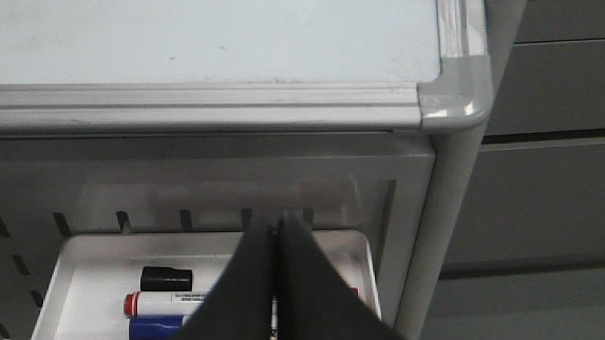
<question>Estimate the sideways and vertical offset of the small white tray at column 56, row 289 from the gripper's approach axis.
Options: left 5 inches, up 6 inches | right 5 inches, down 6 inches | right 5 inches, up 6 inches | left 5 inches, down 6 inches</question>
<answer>left 5 inches, down 6 inches</answer>
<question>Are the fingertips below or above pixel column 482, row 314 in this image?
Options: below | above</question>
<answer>above</answer>
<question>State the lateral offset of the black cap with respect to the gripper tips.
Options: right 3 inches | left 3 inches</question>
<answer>left 3 inches</answer>
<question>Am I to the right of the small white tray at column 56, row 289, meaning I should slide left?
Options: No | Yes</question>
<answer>Yes</answer>
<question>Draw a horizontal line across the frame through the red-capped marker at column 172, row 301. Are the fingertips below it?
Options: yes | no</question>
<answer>no</answer>
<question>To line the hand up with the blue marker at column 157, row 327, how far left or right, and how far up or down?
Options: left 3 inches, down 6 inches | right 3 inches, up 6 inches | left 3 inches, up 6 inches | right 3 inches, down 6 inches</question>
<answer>left 3 inches, down 6 inches</answer>
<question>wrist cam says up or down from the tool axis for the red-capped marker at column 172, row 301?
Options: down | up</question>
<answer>down</answer>
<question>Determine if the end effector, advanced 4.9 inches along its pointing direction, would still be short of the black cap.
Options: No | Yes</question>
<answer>Yes</answer>
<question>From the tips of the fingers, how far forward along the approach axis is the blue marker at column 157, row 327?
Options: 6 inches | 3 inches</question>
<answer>6 inches</answer>
